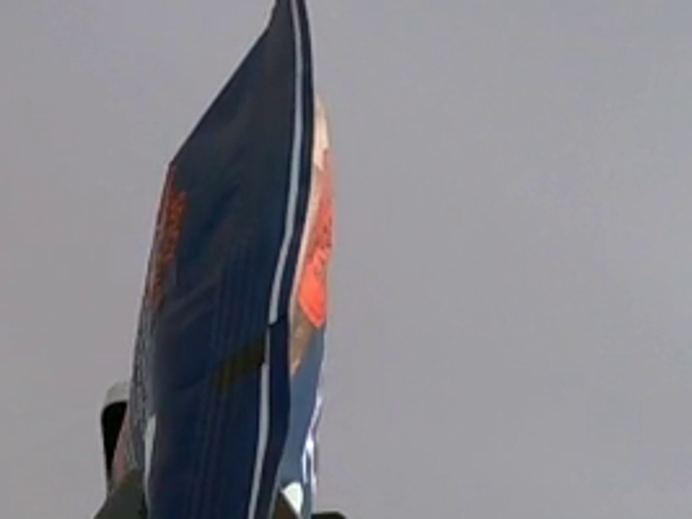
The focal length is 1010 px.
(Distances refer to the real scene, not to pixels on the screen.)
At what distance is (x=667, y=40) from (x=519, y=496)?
0.397 m

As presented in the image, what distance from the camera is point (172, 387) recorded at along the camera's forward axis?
0.123m

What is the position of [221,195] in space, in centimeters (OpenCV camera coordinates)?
(-1.7, -0.8, 13.8)

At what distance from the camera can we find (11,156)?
860 mm

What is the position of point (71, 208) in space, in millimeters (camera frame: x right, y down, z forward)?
(-234, -43, 847)

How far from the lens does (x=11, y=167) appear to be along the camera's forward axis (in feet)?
2.813

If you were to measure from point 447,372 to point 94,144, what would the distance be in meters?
0.354

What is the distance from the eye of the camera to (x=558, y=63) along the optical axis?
88.8 cm

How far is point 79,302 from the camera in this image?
2.708 feet

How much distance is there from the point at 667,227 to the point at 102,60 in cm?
49.1

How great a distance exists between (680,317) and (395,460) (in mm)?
251

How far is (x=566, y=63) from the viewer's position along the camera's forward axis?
0.888m

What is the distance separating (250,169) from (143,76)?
77.6cm

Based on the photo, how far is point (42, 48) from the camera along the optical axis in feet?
2.912

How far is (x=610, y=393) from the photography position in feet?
2.670

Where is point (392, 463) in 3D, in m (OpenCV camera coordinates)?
(0.036, 0.161, 0.796)

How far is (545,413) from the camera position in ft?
2.654

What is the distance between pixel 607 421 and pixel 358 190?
271 millimetres
